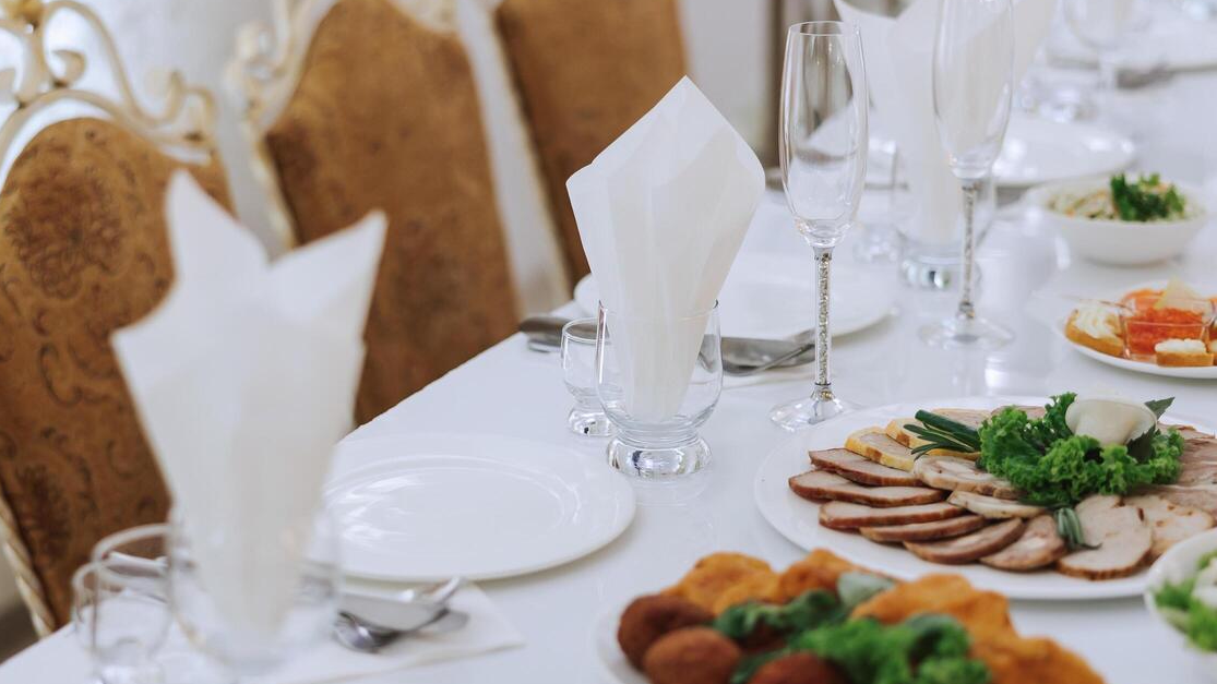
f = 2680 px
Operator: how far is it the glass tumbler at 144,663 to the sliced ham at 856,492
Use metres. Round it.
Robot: About 0.5 m.
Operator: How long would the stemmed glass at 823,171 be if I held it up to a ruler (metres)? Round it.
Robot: Roughly 0.3 m at its longest.
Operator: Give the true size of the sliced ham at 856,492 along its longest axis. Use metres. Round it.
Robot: around 0.1 m
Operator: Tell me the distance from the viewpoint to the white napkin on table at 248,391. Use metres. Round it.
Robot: Maybe 1.2 m.
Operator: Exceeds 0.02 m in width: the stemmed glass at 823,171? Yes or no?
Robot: yes
